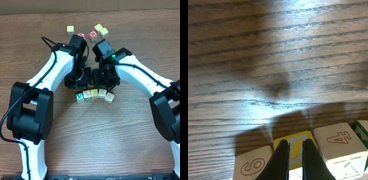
Prompt: Depth of the yellow block at (294, 142) from the viewer? I need it in mm. Number only.
Response: 120

Prompt: Depth of the point at (264, 19) from the viewer? I need it in mm. Number only.
Response: 86

Prompt: Depth of the point at (278, 38) from the viewer? I need it in mm. Number only.
Response: 91

Prompt: Depth of the point at (339, 141) from the viewer? I need it in mm. Number only.
Response: 111

